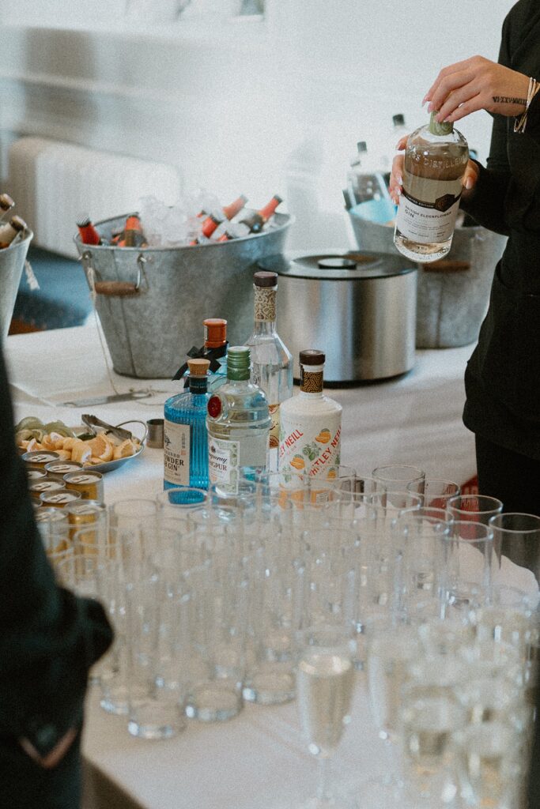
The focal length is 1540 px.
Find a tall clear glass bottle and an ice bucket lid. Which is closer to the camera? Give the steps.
Tall clear glass bottle: at (270, 355), depth ≈ 257.5 cm
Ice bucket lid: at (338, 265), depth ≈ 307.6 cm
Depths: 257.5 < 307.6
Closer to the camera: tall clear glass bottle
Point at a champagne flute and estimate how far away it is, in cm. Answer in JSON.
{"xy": [387, 694], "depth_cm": 169.5}
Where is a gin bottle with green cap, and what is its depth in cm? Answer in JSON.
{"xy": [237, 427], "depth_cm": 231.6}
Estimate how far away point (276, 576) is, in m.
1.916
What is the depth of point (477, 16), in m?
3.513
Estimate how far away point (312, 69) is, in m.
4.043
